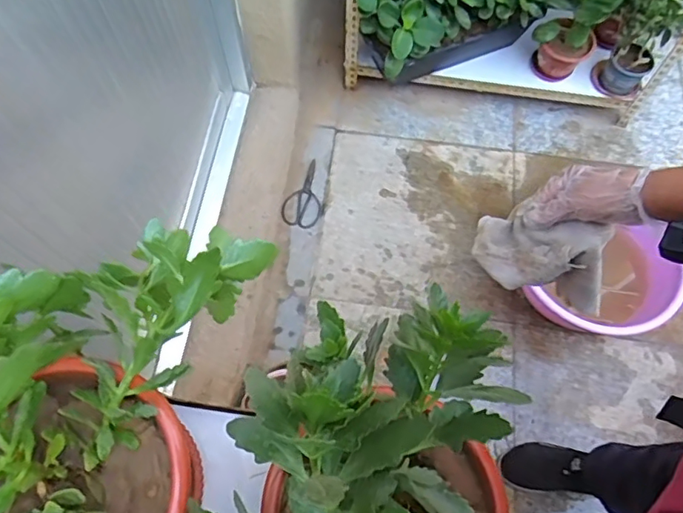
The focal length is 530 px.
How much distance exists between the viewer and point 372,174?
4.482 feet

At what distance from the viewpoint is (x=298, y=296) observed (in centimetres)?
122.1

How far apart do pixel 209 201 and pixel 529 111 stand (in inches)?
34.24

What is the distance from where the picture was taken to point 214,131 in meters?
1.22

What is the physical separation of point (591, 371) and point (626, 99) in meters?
0.68

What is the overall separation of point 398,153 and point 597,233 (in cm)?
87.3

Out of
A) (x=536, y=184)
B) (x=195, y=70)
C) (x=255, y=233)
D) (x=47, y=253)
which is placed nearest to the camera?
(x=47, y=253)

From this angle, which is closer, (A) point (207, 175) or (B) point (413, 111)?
(A) point (207, 175)

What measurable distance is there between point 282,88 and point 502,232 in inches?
35.94

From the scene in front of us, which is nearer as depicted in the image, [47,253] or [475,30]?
[47,253]

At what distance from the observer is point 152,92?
0.93 m

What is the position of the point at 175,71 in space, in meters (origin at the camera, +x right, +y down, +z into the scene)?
(-0.318, -0.355, 1.015)

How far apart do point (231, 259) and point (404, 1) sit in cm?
96.2

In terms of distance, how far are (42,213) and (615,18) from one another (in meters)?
1.25

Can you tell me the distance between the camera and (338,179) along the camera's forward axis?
1.36 meters

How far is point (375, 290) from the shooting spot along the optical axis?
1248 millimetres

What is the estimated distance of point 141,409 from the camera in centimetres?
29.8

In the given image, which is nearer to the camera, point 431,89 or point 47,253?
point 47,253

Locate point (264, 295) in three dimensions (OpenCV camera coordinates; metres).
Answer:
(-0.179, 0.091, 1.235)

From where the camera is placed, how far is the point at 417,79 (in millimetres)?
1369

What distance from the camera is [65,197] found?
0.72 m

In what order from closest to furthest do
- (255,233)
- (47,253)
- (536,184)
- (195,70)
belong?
(47,253) → (195,70) → (255,233) → (536,184)

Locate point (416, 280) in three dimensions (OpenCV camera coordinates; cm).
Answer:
(17.8, 5.7, 125.0)
